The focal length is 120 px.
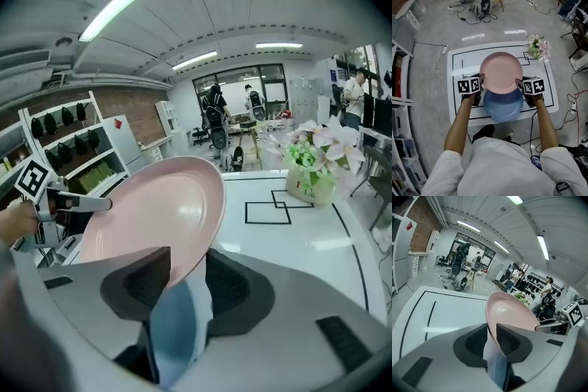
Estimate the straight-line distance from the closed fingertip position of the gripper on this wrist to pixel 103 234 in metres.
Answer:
0.168

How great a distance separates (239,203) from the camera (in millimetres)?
288

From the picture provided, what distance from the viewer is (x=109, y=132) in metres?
1.397

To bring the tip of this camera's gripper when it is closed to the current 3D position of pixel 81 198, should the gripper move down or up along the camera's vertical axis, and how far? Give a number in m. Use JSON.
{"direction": "up", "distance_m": 0.043}

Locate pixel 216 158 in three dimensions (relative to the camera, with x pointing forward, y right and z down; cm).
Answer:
(261.7, 47.8, -86.0)

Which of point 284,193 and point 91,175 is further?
point 91,175

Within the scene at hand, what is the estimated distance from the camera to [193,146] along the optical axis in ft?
14.208

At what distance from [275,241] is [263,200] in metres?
0.113

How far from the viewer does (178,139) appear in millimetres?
3641

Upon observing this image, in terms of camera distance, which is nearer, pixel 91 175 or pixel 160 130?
pixel 91 175

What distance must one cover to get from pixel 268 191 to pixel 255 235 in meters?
0.143

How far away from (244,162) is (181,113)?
3810 millimetres

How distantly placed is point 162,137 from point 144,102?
132.2 cm

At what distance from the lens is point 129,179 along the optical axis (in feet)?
0.723

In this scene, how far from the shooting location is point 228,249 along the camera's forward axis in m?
0.206

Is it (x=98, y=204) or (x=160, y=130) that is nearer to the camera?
(x=98, y=204)

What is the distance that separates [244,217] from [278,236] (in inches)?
3.12

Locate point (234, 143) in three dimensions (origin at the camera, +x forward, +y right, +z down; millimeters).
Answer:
(3269, 1186, -1577)

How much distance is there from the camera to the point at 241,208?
27.2 cm

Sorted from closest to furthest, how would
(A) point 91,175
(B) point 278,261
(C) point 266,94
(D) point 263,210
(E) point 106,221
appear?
(B) point 278,261 → (E) point 106,221 → (D) point 263,210 → (A) point 91,175 → (C) point 266,94

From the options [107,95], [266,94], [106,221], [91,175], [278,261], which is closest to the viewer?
[278,261]

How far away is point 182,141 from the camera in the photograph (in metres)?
3.716

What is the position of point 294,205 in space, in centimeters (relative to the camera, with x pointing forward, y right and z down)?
(22.7, 23.0, 2.4)

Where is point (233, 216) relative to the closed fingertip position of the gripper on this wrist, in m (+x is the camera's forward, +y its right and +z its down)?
(0.154, 0.102, -0.003)

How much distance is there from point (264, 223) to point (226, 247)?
0.094 meters

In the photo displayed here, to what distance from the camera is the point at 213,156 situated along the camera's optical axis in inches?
109.75

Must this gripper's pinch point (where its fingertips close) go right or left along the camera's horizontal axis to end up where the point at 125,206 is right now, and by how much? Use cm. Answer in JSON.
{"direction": "left", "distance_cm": 12.3}
